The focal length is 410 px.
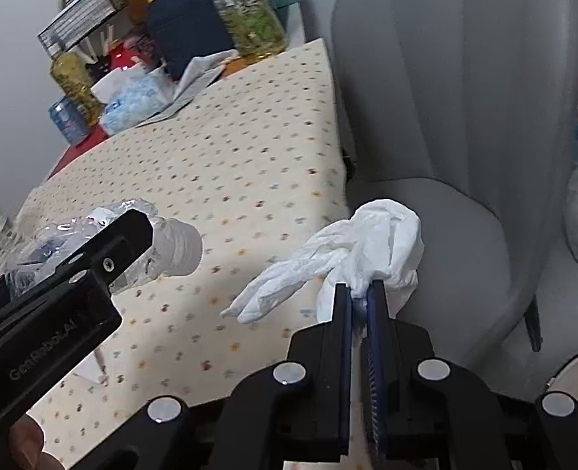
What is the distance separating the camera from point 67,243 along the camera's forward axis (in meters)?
0.175

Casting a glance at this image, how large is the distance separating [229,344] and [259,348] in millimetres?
26

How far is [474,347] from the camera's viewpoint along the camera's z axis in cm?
48.5

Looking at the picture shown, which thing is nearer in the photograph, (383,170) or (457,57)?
(457,57)

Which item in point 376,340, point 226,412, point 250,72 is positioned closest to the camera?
point 226,412

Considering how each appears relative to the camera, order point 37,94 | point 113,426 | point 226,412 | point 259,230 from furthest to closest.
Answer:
point 37,94, point 259,230, point 113,426, point 226,412

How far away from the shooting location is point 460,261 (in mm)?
571

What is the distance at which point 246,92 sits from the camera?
1.847ft

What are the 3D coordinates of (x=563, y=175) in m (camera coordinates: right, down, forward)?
(0.284, -0.056, 0.350)

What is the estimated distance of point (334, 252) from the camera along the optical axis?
15.2cm

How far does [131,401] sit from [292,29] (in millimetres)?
702

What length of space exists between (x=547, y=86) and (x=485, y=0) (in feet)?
0.614

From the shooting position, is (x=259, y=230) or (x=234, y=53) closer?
(x=259, y=230)

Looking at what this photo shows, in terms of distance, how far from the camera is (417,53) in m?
0.567

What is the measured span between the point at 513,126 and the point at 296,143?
27.2 centimetres

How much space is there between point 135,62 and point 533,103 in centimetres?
73.6

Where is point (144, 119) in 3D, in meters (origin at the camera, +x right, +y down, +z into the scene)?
(-0.269, -0.200, 0.687)

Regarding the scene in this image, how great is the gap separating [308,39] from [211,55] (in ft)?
1.375

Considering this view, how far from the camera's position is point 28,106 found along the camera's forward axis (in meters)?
1.150

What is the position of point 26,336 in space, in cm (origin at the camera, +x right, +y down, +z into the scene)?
(-7.6, 3.1, 9.6)

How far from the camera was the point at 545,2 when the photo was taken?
285 mm

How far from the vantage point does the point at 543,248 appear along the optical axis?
42.4 cm

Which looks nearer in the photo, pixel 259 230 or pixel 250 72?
pixel 259 230
